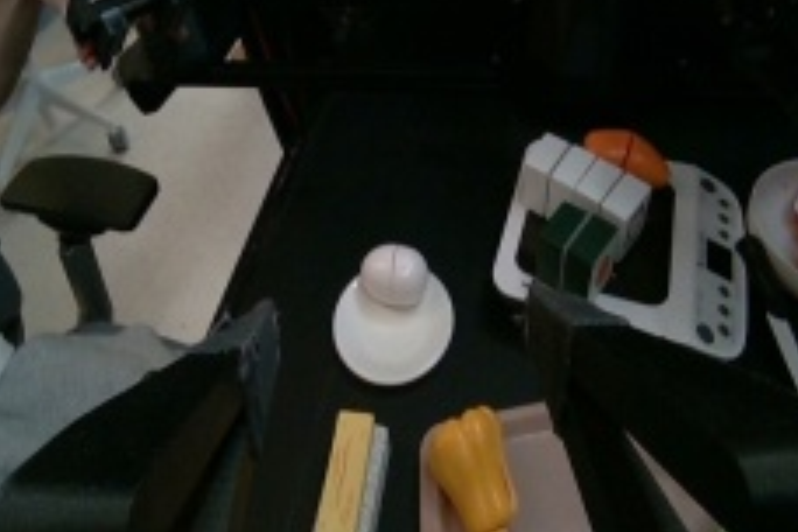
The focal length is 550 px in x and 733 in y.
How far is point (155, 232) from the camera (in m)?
1.574
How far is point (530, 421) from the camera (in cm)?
38.4
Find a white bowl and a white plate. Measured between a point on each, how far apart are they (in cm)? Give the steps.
White bowl: pixel (775, 194), depth ≈ 46.1 cm
White plate: pixel (390, 348), depth ≈ 43.4 cm
Gap across the image ≈ 34.0 cm
Depth gap = 46.1 - 43.4 = 2.7 cm
Total distance = √(gap across the image² + depth gap²) = √(34.0² + 2.7²) = 34.1 cm
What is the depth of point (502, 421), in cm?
38.3
